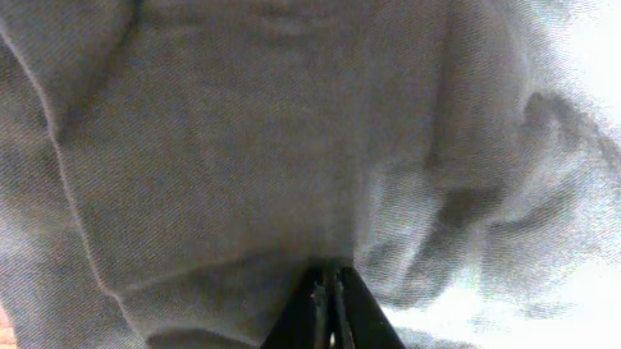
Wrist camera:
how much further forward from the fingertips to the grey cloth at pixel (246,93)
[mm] 6 millimeters
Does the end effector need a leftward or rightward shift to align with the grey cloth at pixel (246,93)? Left
